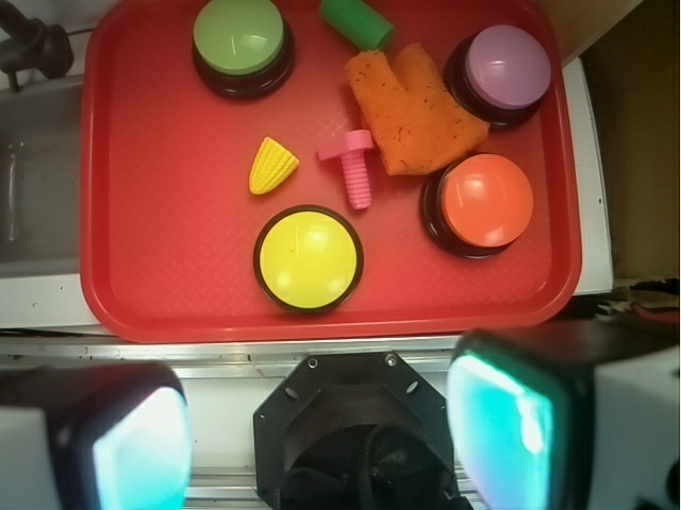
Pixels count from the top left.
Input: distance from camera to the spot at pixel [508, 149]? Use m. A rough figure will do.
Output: 0.32 m
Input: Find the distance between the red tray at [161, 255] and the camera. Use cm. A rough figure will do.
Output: 32 cm
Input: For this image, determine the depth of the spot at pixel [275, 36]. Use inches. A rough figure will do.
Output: 11 in
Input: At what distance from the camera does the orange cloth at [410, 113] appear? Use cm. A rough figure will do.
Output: 28 cm
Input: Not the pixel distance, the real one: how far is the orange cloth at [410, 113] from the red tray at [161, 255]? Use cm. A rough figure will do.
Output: 25 cm
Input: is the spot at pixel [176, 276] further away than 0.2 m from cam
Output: yes
